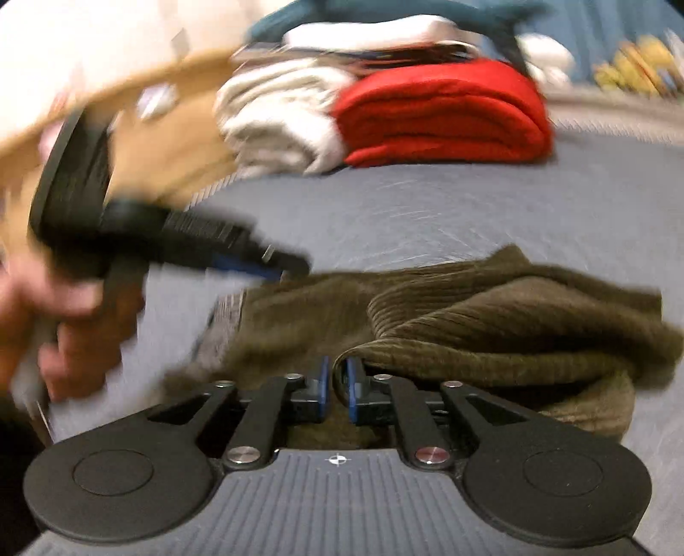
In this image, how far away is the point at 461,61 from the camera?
2.327ft

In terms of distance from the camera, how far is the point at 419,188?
678 millimetres

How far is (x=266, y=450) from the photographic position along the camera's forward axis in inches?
2.38

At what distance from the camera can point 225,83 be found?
1.138m

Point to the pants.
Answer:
(492,329)

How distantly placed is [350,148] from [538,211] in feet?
2.304

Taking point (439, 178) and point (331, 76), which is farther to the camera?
point (331, 76)

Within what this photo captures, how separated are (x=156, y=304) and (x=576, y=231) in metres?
0.776

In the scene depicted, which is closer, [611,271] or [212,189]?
[611,271]

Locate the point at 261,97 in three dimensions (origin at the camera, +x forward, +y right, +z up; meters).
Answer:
(1.079, -0.321, 0.759)

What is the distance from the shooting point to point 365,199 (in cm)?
70.6

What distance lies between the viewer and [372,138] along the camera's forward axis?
924mm

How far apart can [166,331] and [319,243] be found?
314 millimetres

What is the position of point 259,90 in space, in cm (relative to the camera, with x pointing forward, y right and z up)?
(106.0, -32.8, 78.5)

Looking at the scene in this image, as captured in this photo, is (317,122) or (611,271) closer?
(611,271)

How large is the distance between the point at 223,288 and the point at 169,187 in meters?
0.890

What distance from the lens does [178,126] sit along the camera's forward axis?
1.095 metres

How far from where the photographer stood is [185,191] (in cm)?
120.4
